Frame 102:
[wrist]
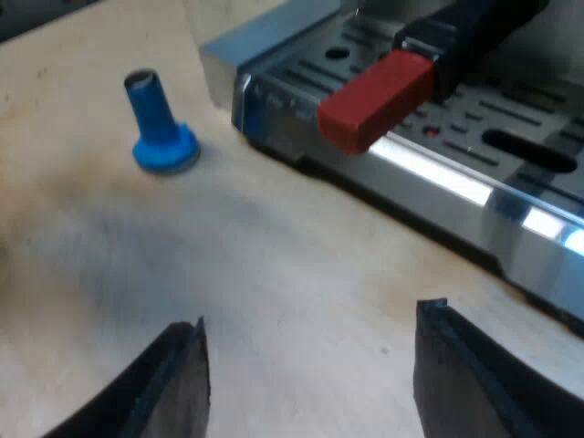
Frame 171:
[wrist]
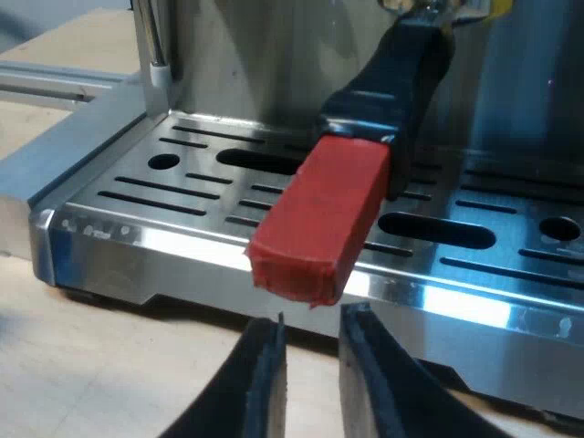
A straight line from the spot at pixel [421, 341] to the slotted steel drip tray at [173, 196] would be 15.1 cm long.
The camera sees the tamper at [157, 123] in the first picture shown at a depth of 41.1 cm.
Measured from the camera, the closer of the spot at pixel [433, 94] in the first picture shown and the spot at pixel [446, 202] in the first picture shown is the spot at pixel [433, 94] in the first picture shown.
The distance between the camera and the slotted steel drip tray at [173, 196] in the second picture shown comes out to 30.5 cm.
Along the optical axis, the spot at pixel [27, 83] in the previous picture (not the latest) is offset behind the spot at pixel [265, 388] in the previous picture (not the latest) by 25.7 cm.
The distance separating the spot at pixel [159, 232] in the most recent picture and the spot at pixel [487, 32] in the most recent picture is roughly 19.5 cm.
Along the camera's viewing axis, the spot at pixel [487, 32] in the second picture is 28.5 cm out.
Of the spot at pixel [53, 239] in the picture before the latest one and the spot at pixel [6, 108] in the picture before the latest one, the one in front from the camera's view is the spot at pixel [53, 239] in the picture before the latest one.
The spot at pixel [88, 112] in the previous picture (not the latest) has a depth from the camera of 50.6 cm.
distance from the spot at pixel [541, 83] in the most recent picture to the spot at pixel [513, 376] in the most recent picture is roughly 15.2 cm
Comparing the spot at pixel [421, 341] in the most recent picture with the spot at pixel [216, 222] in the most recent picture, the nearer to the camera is the spot at pixel [421, 341] in the most recent picture.
